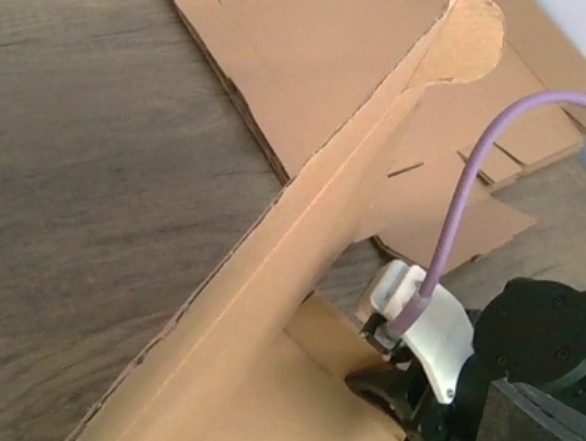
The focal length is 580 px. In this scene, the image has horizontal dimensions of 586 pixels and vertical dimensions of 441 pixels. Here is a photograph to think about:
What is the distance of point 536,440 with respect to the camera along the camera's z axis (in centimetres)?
8.3

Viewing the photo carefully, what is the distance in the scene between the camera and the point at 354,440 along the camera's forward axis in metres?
0.460

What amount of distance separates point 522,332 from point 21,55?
1.476ft

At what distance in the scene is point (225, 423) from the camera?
1.372ft

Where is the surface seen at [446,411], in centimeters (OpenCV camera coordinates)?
(9.5, 11.9, 37.4)

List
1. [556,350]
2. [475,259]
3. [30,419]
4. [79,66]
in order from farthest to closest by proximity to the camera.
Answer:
1. [475,259]
2. [79,66]
3. [30,419]
4. [556,350]

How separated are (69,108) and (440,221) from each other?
14.99 inches

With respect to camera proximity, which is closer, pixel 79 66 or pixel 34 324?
pixel 34 324

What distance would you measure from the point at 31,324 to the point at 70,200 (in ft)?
0.345

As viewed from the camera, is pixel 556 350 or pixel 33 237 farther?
pixel 33 237

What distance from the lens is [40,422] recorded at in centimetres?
36.3

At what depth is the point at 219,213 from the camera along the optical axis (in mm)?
505

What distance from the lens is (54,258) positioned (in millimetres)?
418

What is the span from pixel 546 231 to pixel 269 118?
0.354 meters

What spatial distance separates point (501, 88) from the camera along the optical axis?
2.606 ft

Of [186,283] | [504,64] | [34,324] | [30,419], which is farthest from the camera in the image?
[504,64]

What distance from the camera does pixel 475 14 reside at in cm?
25.7

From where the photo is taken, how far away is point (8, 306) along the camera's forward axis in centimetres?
38.7

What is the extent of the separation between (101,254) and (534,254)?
1.544 feet

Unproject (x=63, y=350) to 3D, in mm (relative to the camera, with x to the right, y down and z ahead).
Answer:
(-159, 90, 390)

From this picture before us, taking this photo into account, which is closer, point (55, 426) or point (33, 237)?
point (55, 426)

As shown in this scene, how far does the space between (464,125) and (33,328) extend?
541 mm

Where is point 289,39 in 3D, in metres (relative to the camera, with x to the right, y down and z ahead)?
(-0.005, -0.204, 0.656)
